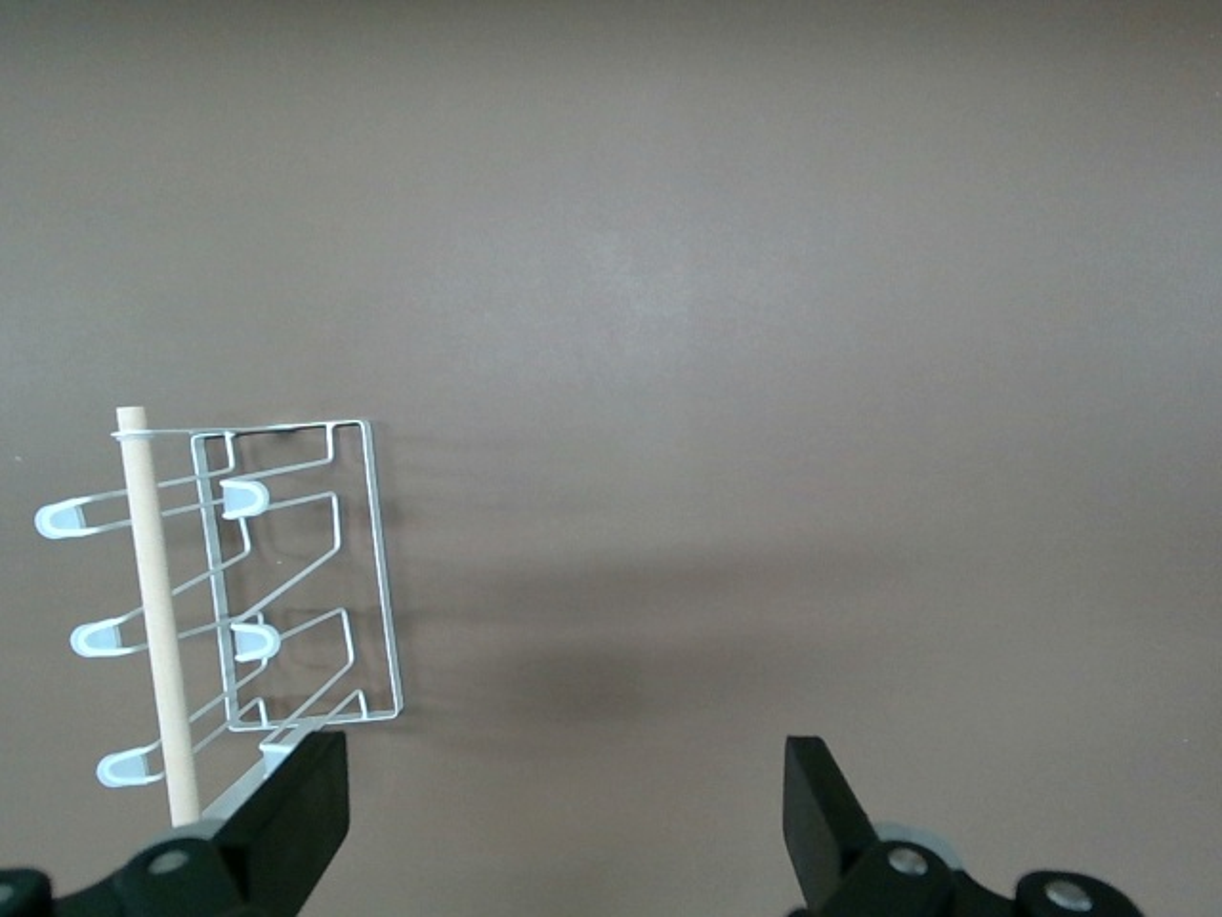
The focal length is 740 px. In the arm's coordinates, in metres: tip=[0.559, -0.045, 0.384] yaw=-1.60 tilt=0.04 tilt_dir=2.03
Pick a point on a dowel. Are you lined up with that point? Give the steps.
Dowel: pixel (138, 449)
Going straight down, the gripper lands at: (621, 495)
Offset right in the picture ≈ -0.248 m
Offset up in the picture ≈ 0.052 m
Picture right, in the arm's axes = (cos(yaw), sin(yaw)) = (cos(-1.60), sin(-1.60)) = (-0.029, -1.000)
Picture up, in the arm's axes = (-sin(yaw), cos(yaw)) = (1.000, -0.029)
Move = offset right × picture right + offset up × picture up = -0.248 × (-0.029, -1.000) + 0.052 × (1.000, -0.029) = (0.059, 0.246) m
New position = tip + move = (0.559, -0.045) + (0.059, 0.246) = (0.618, 0.201) m
Distance to move = √(0.059² + 0.246²) = 0.253 m
Lined up (within 0.02 m)? 0.253 ≥ 0.02, so no
